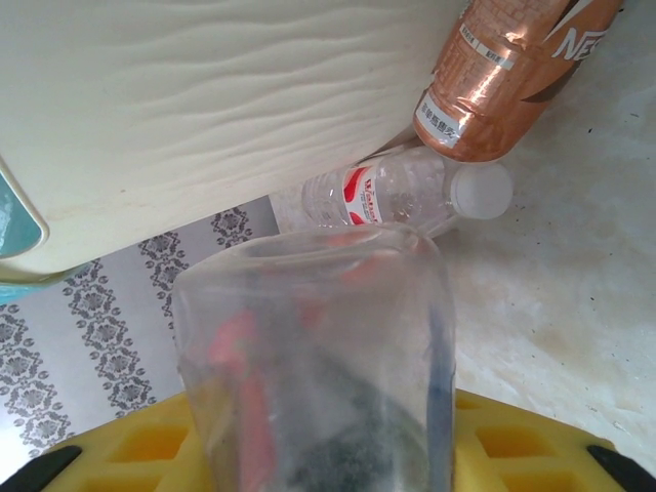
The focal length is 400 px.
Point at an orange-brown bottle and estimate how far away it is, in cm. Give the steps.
Pixel: (514, 51)
Edges: (453, 31), (557, 92)
Apparent span = √((557 - 453)² + (92 - 31)²) = 121 px
Actual span ≈ 5.3 cm
Distance from the camera = focal length × actual span / apparent span = 400 × 5.3 / 121 = 17.5 cm
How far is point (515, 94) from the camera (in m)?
0.174
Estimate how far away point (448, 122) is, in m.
0.192
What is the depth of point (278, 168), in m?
0.237
